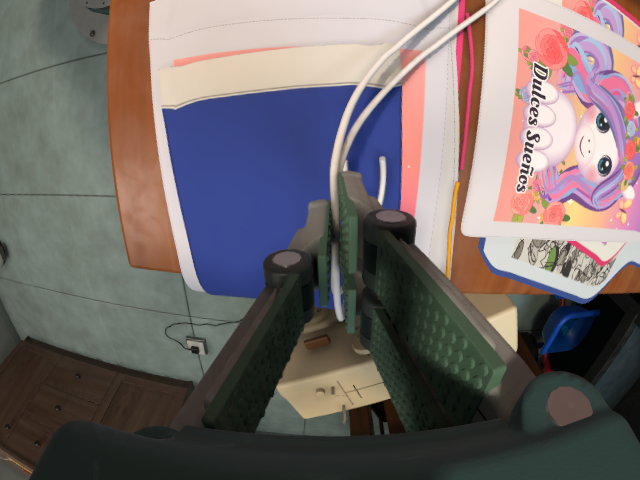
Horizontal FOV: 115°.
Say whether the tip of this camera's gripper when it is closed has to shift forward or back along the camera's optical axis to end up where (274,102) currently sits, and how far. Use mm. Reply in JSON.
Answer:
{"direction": "forward", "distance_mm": 57}

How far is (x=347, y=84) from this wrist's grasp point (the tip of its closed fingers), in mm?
127

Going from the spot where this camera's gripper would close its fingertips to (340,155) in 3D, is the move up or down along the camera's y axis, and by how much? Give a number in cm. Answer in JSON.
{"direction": "up", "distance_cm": 4.9}

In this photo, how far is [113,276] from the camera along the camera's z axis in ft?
4.15

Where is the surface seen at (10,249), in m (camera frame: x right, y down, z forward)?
(-1.767, 0.054, 1.219)

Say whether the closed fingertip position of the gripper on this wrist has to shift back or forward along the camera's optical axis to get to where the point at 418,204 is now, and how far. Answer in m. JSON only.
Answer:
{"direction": "forward", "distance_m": 0.095}

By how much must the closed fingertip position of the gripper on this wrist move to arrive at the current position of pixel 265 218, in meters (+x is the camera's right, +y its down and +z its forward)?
(-0.056, -0.016, 0.102)

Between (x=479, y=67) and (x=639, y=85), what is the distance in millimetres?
226

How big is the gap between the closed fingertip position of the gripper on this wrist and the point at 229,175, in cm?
13.1

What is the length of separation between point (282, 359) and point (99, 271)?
1.54 meters

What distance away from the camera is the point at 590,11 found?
17.4 cm

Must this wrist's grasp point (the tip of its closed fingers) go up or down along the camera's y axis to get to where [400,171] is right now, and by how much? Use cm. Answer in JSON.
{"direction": "up", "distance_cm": 5.4}

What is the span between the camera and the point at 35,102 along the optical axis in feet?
2.92

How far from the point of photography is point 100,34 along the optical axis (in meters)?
0.77

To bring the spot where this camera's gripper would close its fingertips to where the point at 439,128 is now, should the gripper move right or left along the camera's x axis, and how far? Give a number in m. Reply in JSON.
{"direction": "right", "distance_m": 0.090}

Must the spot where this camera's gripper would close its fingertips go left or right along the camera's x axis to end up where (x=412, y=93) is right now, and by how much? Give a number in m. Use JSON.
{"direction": "right", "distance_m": 0.065}

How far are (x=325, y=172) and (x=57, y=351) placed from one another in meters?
2.29

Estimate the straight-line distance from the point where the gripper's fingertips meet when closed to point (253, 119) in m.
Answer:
0.13

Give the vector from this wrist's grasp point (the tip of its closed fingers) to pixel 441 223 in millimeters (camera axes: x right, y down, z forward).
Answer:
(103, -12, 105)

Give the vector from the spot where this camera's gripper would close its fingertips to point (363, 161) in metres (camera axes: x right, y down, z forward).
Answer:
(0.027, -0.061, 0.078)
